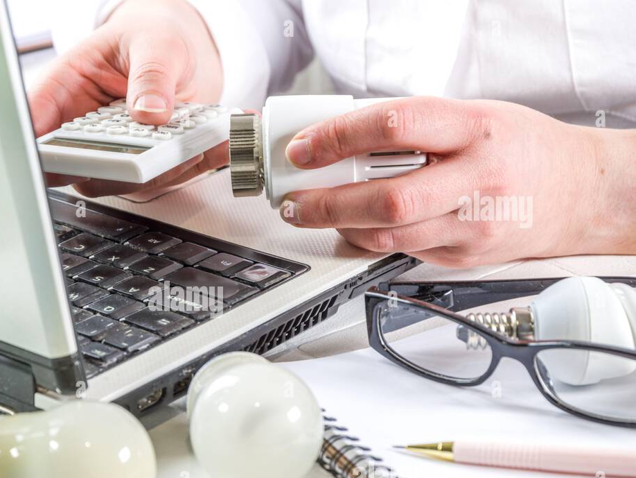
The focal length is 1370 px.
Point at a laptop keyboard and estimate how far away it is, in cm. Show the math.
Location: (149, 279)
Edges: (66, 279), (305, 269)
Size in the image = √((305 - 66)² + (279 - 269)²) = 239 px
Actual size ≈ 10.9 cm
Distance = focal length · actual size / size in the image = 1370 · 10.9 / 239 = 62.5 cm
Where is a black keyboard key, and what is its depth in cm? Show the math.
Location: (211, 284)
Edges: (168, 274), (256, 291)
Size in the image = √((256 - 168)² + (291 - 274)²) = 90 px
Actual size ≈ 4.0 cm
Distance = focal length · actual size / size in the image = 1370 · 4.0 / 90 = 60.9 cm
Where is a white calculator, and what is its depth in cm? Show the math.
Location: (131, 143)
Edges: (40, 155), (240, 112)
Size in the image = √((240 - 40)² + (155 - 112)²) = 205 px
Actual size ≈ 10.2 cm
Distance = focal length · actual size / size in the image = 1370 · 10.2 / 205 = 68.2 cm
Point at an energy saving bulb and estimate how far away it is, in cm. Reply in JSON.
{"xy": [48, 468], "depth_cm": 48.7}
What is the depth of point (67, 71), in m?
0.822
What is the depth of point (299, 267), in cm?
63.2
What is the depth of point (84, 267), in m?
0.644
